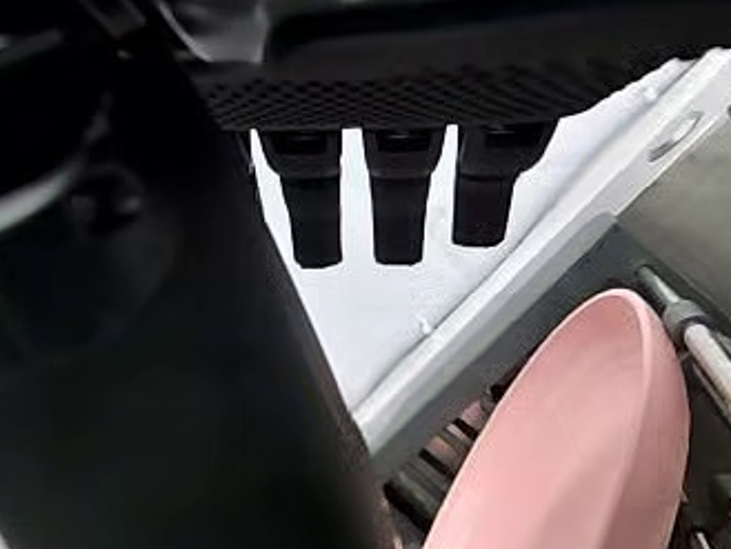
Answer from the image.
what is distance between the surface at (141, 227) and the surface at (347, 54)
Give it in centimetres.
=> 2.6 cm
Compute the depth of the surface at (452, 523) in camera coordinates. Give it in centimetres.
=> 35.6 cm
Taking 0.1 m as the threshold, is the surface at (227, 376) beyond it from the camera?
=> no
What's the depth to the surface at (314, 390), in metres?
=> 0.067 m
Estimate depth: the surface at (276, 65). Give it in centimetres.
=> 6.5 cm
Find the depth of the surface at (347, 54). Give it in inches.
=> 2.5 in
